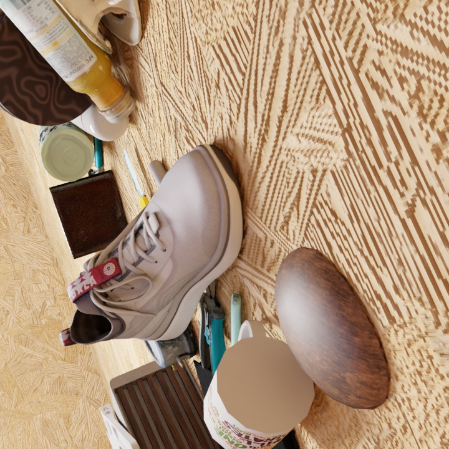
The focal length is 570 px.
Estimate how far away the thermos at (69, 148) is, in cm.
90.6
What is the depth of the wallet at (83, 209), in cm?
88.1
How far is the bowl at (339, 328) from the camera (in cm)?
38.2
